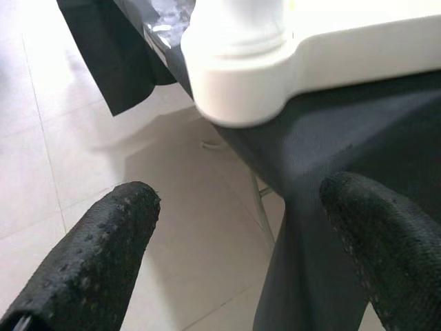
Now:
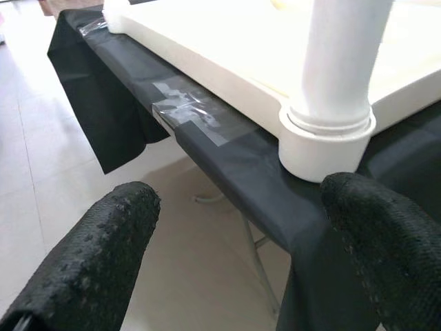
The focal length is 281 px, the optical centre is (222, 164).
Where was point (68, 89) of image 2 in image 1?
[68, 18]
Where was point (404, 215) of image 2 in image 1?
on the gripper
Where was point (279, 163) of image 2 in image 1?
moved
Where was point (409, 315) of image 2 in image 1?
on the gripper
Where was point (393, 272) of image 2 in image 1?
on the gripper
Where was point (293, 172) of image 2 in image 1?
moved
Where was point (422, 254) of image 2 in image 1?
on the gripper
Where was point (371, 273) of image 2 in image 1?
on the gripper
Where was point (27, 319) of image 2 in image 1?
on the gripper
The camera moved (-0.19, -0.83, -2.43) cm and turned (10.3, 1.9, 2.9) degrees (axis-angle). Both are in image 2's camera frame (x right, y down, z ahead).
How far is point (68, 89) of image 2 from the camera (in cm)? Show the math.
In image 1: (68, 18)
Lens distortion: small
Without the rotation = (68, 18) rotated by (-10.3, -1.9, -2.9) degrees = (61, 83)
Shift in x = 61 - 68 = -7 px, too small to triangulate
Depth by eye ≈ 77.1 cm
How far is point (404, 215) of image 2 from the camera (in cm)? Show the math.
In image 1: it moves with the camera, so can't triangulate
Depth by eye ≈ 6.8 cm
